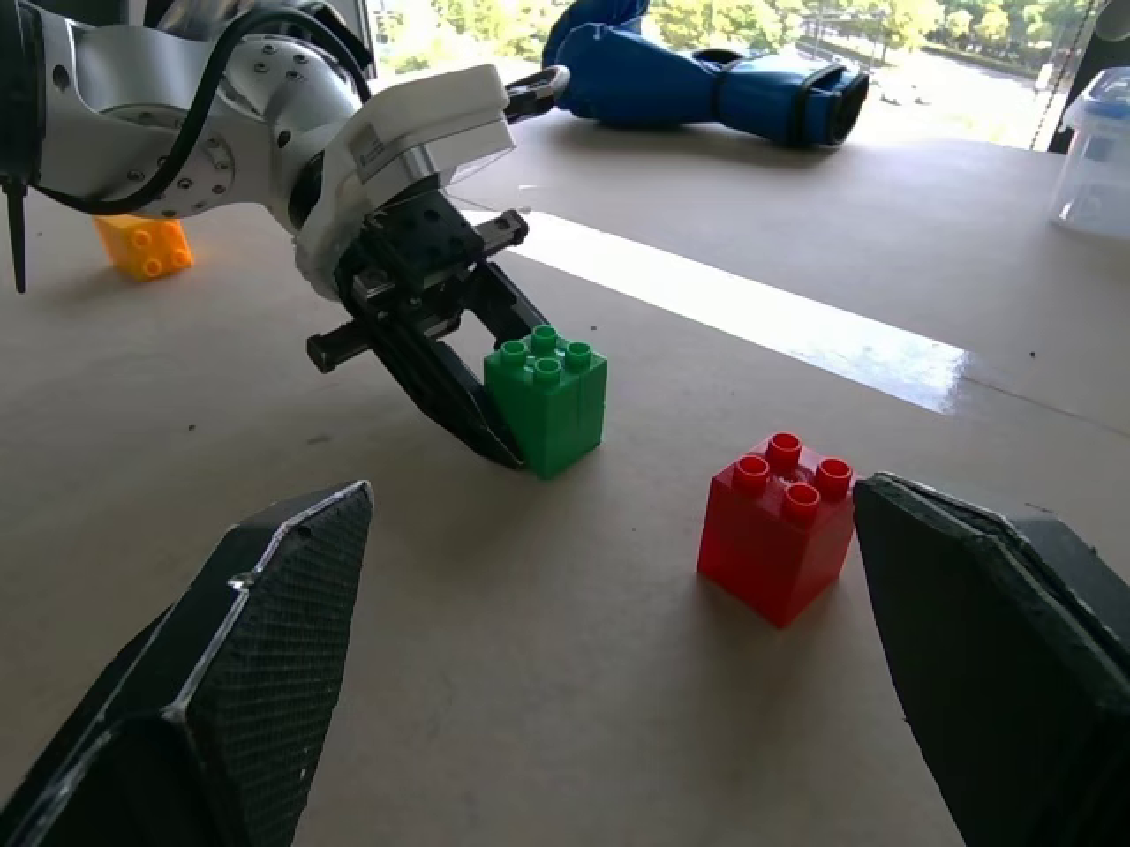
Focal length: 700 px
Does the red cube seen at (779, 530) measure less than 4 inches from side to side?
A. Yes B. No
A

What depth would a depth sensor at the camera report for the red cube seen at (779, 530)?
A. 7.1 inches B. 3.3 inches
A

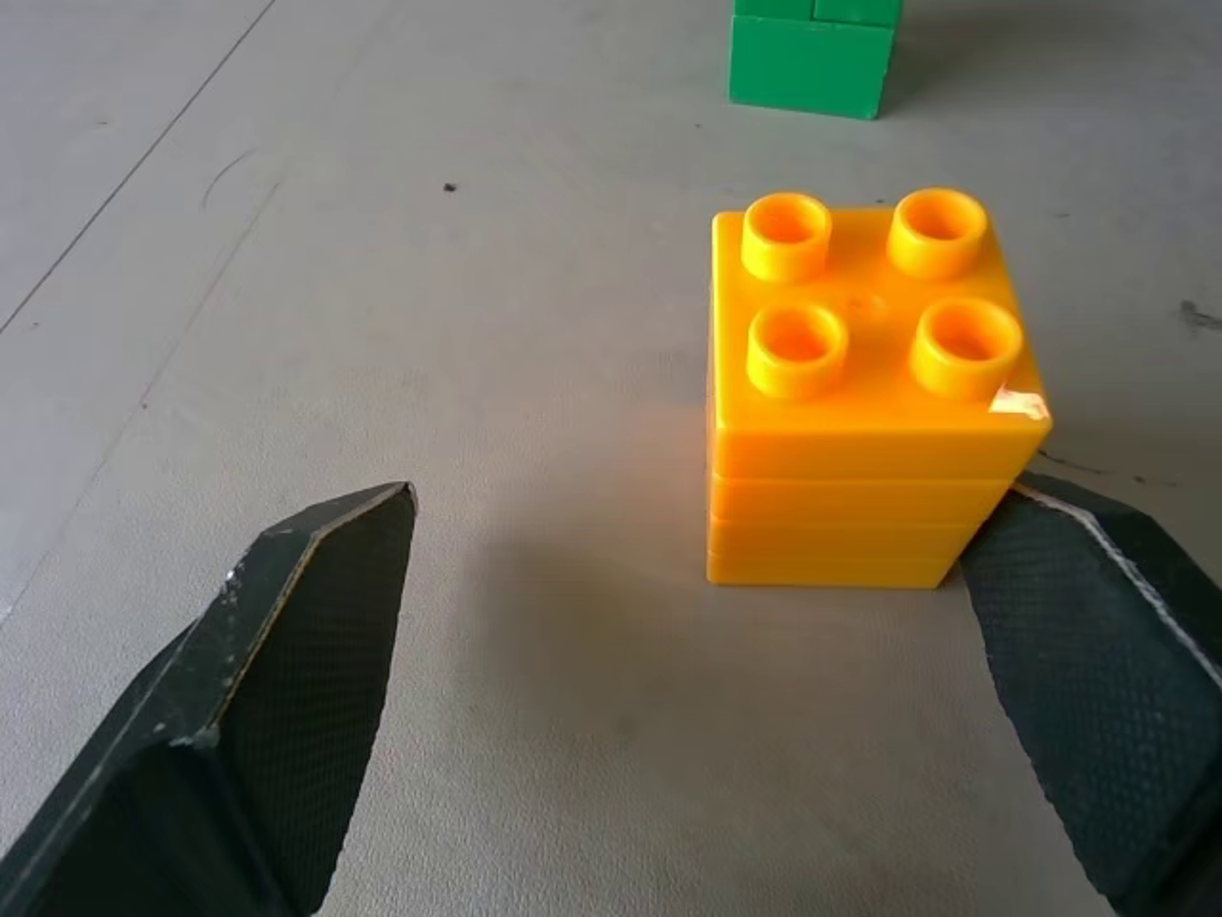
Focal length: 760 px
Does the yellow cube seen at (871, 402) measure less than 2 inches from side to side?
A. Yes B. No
A

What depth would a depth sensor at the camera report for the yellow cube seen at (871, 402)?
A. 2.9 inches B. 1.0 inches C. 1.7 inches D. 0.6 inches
A

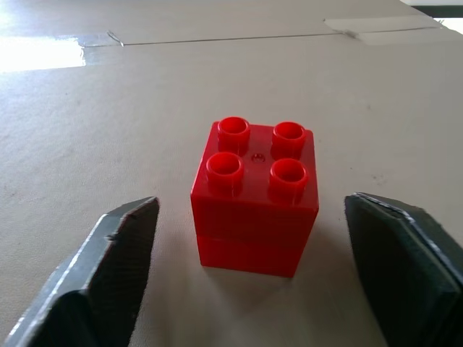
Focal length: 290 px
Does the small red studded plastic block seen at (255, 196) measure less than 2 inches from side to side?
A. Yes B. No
A

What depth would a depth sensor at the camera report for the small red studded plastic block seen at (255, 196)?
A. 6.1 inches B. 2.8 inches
B

